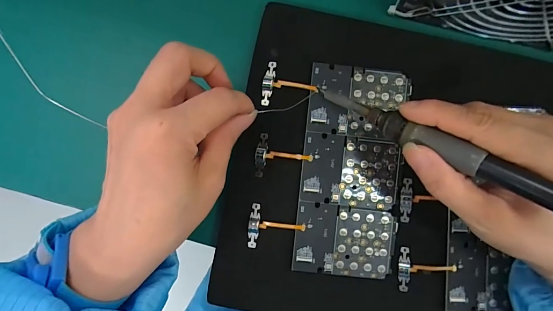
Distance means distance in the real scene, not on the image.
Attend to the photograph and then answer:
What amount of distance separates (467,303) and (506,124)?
0.166m

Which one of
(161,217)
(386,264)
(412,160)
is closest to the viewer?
(161,217)

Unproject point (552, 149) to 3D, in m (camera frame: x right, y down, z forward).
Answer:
(0.135, -0.003, 0.156)

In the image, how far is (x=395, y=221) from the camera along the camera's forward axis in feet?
0.846

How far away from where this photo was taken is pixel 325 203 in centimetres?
25.7

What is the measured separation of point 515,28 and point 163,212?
28.4 centimetres

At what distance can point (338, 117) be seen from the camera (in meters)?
0.257

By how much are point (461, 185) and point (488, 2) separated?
0.137 m

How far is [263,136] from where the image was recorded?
0.851ft

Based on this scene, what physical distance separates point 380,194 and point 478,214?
8.5 centimetres

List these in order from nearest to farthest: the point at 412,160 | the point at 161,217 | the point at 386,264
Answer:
the point at 161,217 → the point at 412,160 → the point at 386,264

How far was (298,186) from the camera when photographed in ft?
0.845

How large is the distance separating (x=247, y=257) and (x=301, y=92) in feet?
0.460

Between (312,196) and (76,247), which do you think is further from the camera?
(312,196)

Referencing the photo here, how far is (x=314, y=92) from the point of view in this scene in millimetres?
256

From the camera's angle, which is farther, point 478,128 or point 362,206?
point 362,206

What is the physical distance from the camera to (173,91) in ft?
0.568

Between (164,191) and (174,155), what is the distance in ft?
0.066

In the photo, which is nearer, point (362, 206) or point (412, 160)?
point (412, 160)

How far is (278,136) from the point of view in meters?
0.260

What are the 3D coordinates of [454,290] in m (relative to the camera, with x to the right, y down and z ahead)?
(0.143, 0.109, 0.258)

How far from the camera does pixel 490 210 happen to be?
17.5cm

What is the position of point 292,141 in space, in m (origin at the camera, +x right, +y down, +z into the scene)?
(0.013, -0.011, 0.259)
